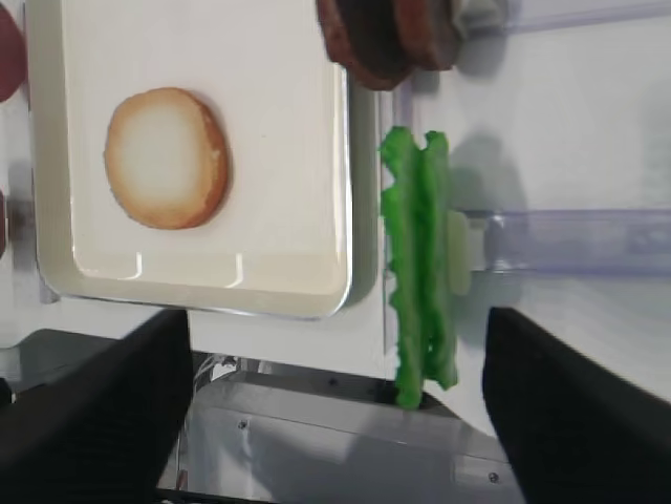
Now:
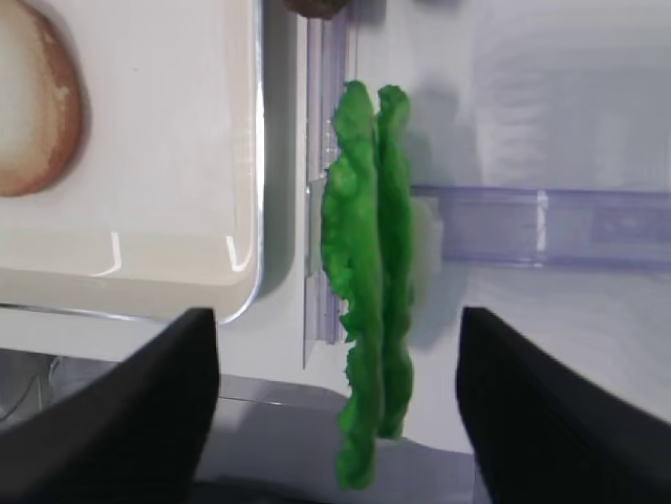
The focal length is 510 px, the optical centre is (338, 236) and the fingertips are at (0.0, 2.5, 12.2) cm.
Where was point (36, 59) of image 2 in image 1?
[199, 132]
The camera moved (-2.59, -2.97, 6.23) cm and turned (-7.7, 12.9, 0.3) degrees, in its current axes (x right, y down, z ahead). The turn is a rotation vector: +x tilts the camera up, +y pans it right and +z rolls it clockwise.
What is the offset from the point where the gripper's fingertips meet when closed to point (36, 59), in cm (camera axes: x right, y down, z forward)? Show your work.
Same point in image 1: (199, 132)
Lens distortion: small, but the shift is too small to rely on once the turn is undone
Depth by eye: about 22.6 cm
Right of the camera: about -13.2 cm
Down from the camera: about -7.7 cm
From the fingertips = (right, down, depth) - fingertips = (-13.2, -7.7, 22.6) - (0.0, 2.5, 12.2) = (-13.2, -10.2, 10.4) cm
Between the fingers? no
